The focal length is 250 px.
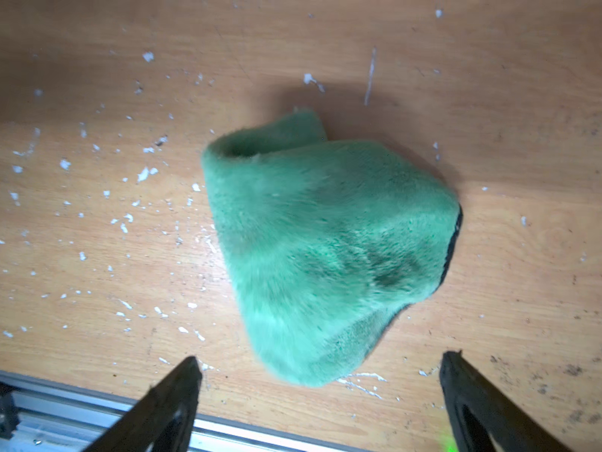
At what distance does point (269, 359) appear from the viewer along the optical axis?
16.2 cm

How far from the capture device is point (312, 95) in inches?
6.84

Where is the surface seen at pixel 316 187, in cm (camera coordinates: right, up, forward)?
(0.9, 1.9, 13.3)

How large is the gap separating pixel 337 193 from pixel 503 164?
12.1 cm

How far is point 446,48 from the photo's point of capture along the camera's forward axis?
5.97 inches

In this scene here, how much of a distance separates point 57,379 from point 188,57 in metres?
0.358

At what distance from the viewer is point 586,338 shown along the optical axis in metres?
0.179

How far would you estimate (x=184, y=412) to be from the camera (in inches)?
3.19

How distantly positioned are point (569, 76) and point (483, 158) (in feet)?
0.200

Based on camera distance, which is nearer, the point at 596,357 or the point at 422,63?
the point at 422,63

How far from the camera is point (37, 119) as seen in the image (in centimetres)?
22.2

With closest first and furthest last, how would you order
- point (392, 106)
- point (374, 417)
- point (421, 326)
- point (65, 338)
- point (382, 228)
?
point (382, 228), point (392, 106), point (421, 326), point (374, 417), point (65, 338)

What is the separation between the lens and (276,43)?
170 millimetres

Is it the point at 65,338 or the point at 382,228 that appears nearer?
the point at 382,228

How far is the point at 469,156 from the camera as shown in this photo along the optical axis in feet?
0.539

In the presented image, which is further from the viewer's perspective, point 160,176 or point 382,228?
point 160,176

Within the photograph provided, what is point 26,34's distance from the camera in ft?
0.671

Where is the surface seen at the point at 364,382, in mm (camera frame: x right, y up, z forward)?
(58, -132, 226)

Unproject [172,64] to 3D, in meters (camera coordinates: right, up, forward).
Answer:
(-0.093, 0.110, 0.188)

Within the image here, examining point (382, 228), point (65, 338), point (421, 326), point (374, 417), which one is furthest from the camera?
point (65, 338)

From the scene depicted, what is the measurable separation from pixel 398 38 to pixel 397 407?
275 millimetres

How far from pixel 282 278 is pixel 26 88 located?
261 millimetres

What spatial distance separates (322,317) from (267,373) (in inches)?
5.54
